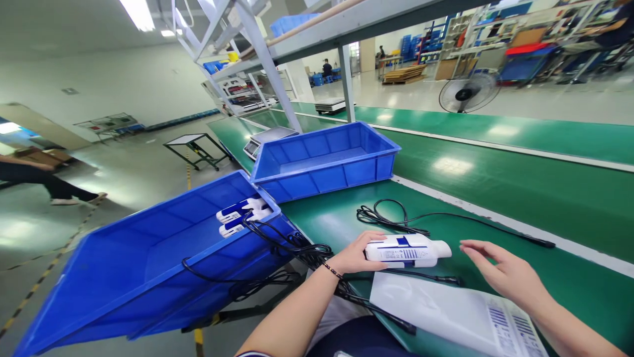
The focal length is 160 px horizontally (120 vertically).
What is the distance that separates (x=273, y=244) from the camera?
397 mm

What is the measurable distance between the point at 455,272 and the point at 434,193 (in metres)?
0.282

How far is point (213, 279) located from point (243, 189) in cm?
39.8

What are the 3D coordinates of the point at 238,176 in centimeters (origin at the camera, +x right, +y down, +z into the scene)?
(-30.9, -0.9, 65.3)

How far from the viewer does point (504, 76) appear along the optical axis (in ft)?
6.771

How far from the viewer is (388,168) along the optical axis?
0.529 m

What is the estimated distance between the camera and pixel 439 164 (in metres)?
0.600

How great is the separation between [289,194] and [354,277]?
0.373 metres

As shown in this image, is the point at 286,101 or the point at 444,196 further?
the point at 286,101

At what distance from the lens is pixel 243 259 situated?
0.458m

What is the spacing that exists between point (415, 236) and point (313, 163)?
0.614 meters

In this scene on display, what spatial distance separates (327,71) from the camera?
20.026 ft

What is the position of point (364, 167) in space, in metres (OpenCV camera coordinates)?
(0.160, -0.046, 0.510)

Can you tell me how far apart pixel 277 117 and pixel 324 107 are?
3.770 feet

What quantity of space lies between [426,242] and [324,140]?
63.6cm

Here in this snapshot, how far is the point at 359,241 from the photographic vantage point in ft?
1.114

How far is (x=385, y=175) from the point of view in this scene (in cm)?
55.8

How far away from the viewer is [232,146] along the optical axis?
127.2 centimetres

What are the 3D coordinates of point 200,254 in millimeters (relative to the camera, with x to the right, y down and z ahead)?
(-248, 218, 354)
